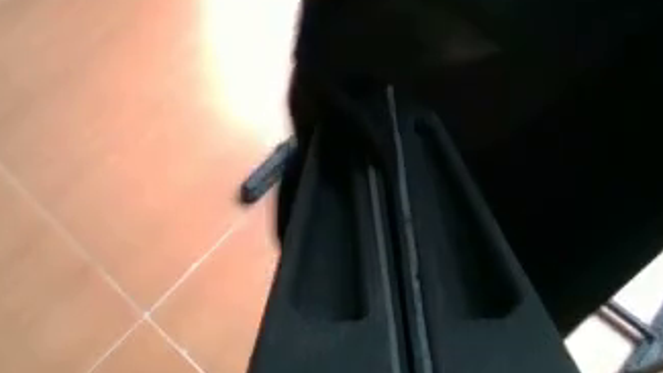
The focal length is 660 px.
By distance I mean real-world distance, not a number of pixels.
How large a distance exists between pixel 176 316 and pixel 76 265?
210 millimetres

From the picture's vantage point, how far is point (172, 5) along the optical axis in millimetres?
1389

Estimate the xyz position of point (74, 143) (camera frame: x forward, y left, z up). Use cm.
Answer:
(128.0, 50.1, 8.4)

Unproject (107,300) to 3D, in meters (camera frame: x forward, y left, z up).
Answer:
(1.169, 0.393, -0.199)

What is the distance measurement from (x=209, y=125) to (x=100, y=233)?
285mm

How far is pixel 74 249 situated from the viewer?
3.948 ft

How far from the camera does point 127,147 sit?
127.4cm

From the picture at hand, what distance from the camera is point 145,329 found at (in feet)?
3.78

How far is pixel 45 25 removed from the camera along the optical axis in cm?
137.8

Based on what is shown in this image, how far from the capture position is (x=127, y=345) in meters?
1.14

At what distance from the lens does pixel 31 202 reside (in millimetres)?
1238

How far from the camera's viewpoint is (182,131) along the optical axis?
1285 millimetres

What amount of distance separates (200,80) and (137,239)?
1.124ft

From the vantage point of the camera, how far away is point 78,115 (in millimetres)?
1302

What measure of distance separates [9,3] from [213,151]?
59.3 centimetres

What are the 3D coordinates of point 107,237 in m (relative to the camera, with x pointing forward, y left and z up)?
(1.212, 0.410, -0.092)

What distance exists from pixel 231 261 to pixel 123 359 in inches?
9.52

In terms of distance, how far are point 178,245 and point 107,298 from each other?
0.15 m
